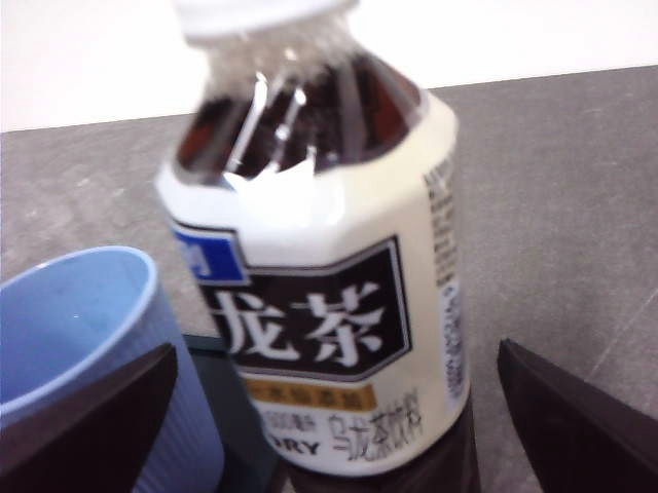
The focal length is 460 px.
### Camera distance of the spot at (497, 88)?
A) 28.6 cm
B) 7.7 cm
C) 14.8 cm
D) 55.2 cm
D

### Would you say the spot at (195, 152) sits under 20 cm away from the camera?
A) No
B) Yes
B

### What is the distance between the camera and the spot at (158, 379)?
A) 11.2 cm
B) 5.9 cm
A

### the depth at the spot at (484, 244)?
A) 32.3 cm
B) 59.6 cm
A

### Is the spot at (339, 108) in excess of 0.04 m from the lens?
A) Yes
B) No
A

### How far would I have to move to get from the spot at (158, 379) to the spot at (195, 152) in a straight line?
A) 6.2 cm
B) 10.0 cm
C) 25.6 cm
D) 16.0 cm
A

